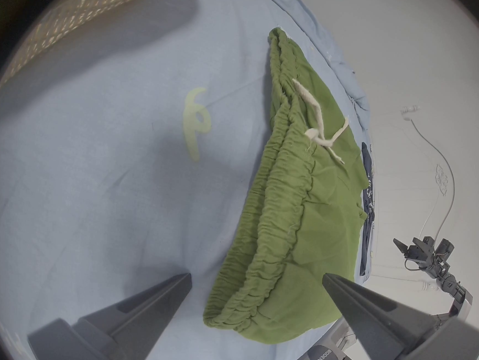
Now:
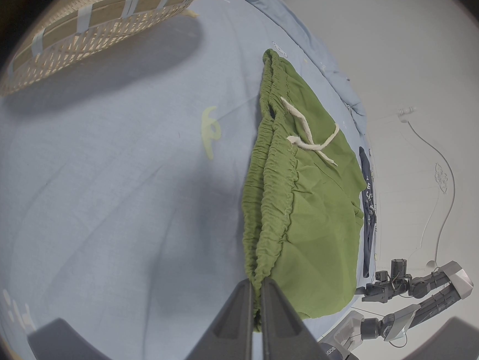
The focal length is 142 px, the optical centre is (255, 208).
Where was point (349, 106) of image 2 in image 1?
[353, 100]
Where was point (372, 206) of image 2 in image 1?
[371, 204]
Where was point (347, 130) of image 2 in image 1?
[352, 124]
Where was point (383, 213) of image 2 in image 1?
[381, 211]
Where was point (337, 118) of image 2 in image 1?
[344, 111]
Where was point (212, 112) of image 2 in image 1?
[200, 95]
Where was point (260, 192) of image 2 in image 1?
[261, 205]
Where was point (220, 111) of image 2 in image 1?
[212, 94]
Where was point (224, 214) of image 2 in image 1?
[214, 232]
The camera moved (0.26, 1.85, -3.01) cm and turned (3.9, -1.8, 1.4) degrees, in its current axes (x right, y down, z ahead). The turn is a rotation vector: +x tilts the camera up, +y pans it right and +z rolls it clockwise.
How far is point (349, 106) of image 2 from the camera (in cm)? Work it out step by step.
Match in image 1: (353, 100)
Lens distortion: too large to triangulate
Depth by eye ≈ 65.0 cm
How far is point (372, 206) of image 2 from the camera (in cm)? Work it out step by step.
Match in image 1: (371, 204)
Lens distortion: too large to triangulate
Depth by eye ≈ 64.7 cm
